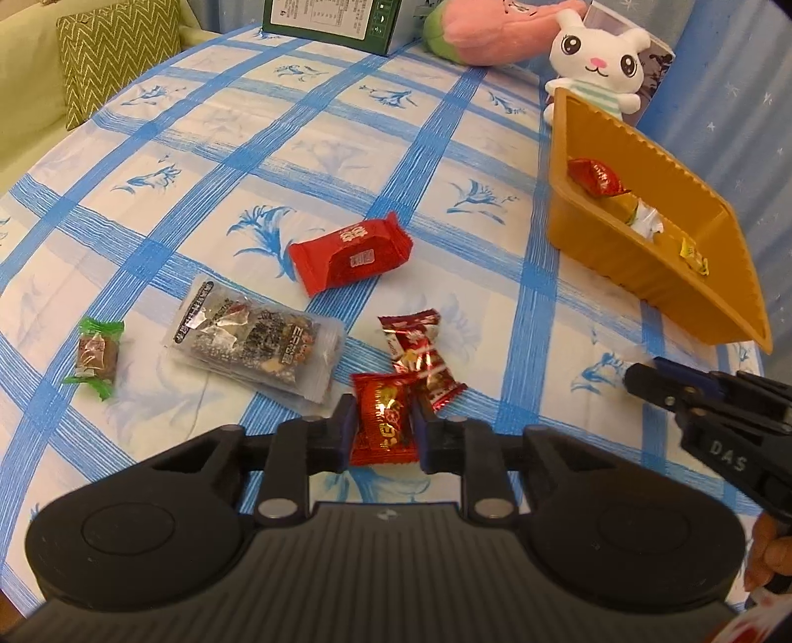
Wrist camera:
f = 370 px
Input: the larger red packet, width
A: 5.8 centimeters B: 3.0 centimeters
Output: B
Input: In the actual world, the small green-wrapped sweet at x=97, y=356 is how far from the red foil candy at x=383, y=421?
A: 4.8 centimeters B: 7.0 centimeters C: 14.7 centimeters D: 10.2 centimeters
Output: C
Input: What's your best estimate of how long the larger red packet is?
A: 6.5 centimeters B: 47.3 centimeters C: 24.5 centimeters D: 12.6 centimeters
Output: A
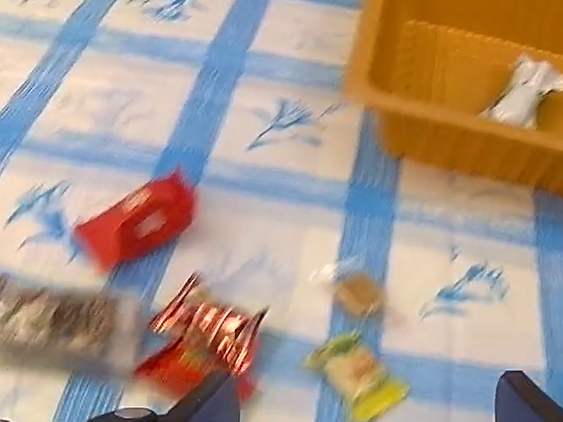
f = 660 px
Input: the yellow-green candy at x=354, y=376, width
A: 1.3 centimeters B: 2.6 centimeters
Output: B
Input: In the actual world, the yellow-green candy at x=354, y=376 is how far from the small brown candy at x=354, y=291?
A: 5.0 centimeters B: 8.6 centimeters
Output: A
